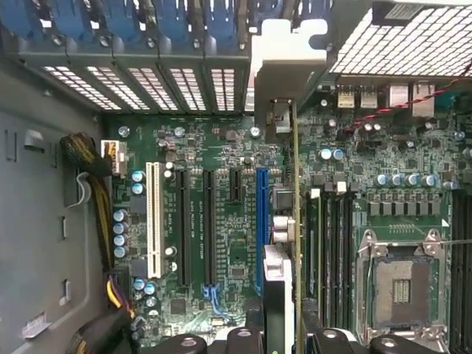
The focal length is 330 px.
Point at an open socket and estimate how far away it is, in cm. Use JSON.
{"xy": [403, 288], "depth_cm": 27.6}
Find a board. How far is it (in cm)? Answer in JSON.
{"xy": [221, 152], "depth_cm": 26.1}
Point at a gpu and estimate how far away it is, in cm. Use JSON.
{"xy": [278, 283], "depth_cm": 13.2}
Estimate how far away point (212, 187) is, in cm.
25.2
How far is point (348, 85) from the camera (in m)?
0.248
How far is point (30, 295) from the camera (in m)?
0.166
